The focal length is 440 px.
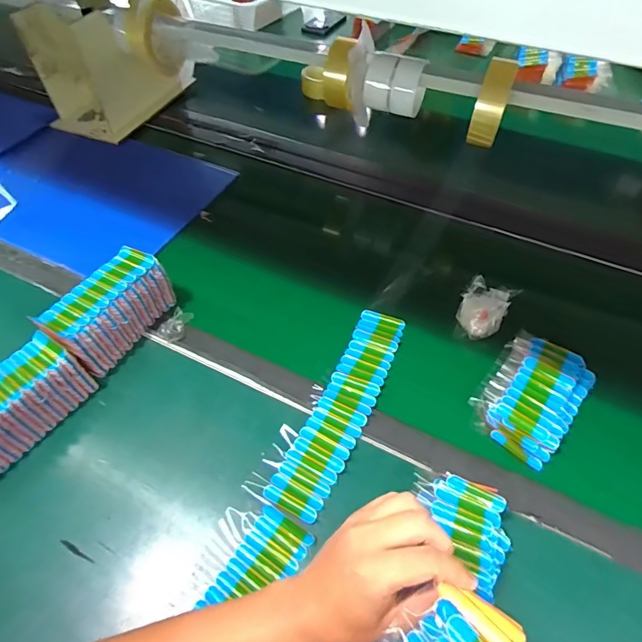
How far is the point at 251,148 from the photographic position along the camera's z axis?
2.961ft

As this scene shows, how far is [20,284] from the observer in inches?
26.56

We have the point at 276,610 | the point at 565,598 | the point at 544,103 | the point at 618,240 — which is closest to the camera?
the point at 276,610

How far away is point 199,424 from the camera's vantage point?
53.6 centimetres

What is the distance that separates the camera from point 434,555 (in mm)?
296

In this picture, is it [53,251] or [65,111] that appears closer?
[53,251]

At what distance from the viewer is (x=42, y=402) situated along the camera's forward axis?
49.5 cm

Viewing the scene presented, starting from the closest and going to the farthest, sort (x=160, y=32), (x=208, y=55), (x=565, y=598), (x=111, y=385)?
(x=565, y=598)
(x=111, y=385)
(x=160, y=32)
(x=208, y=55)

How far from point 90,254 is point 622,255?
1.703 m

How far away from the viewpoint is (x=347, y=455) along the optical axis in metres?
0.500

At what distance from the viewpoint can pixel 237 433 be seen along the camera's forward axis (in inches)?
20.60

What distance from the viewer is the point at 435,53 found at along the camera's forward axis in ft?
4.326

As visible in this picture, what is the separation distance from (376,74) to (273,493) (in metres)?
0.641

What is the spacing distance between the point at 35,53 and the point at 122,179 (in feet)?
1.059

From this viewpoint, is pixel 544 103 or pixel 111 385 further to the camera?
pixel 544 103

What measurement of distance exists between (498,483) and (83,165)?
754mm

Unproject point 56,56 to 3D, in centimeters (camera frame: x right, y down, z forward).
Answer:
(-50.7, -50.6, 83.9)

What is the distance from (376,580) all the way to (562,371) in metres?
0.401

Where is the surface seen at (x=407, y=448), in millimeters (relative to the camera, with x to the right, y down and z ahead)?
(101, 149, 512)

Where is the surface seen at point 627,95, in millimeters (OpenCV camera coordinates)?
(714, -525, 1020)

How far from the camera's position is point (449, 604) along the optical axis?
288 millimetres

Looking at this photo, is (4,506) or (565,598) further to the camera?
(4,506)

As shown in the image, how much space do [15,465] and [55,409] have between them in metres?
0.072
